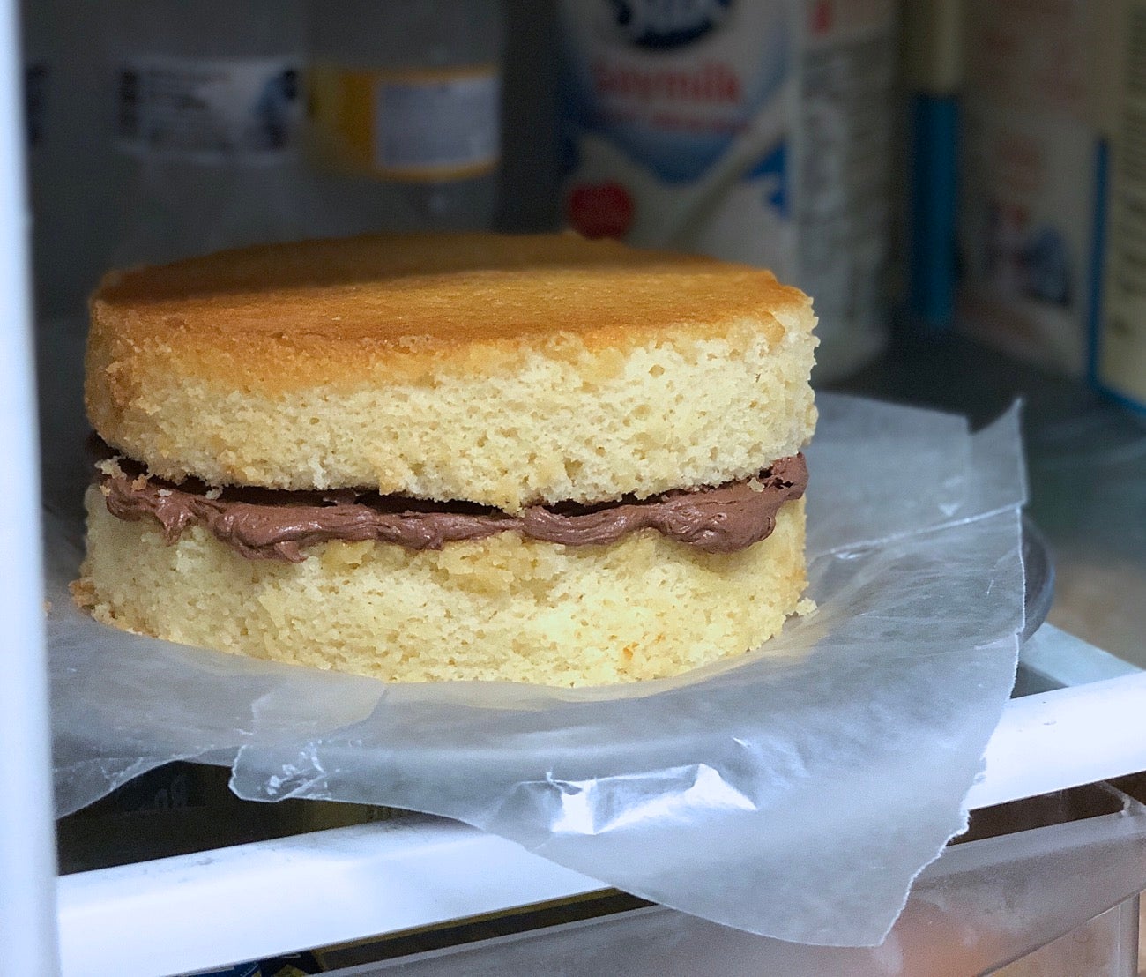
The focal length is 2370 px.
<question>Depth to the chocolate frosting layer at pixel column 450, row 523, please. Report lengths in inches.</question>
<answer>Approximately 20.9 in.</answer>
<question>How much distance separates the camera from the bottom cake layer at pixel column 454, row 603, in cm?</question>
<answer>Estimated at 53.6 cm.</answer>
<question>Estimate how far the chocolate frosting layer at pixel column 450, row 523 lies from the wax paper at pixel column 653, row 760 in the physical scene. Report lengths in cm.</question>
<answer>It comes to 7.6 cm.</answer>
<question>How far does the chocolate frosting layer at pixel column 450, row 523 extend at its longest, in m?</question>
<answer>Maybe 0.157 m.</answer>
